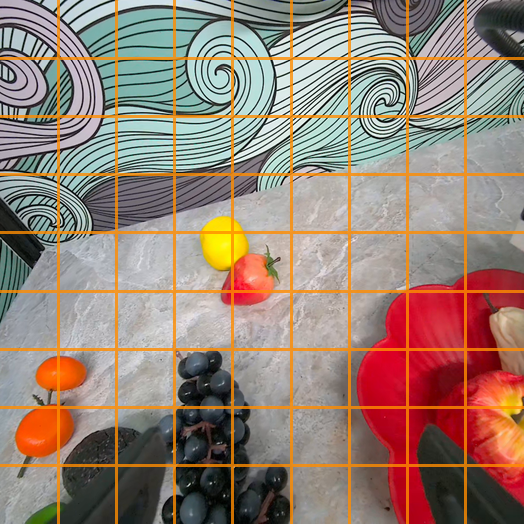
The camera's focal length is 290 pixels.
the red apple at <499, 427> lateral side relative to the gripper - right
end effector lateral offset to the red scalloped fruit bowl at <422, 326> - right by 13 centimetres
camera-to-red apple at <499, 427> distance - 19 centimetres
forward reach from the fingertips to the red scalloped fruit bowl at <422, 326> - 16 centimetres
